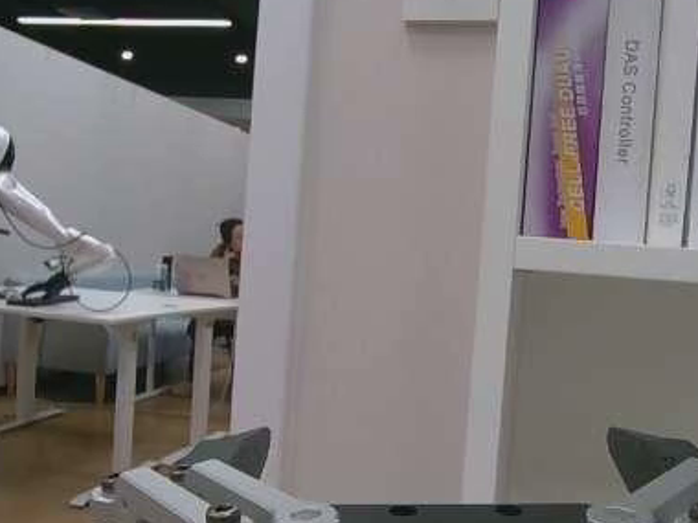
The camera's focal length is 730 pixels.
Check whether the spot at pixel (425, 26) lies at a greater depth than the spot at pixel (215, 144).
no

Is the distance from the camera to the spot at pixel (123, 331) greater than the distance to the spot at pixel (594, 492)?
yes

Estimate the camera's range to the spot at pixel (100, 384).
~4.26 metres

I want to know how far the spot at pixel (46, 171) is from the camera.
~4.49 metres

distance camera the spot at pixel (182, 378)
~5.04 metres

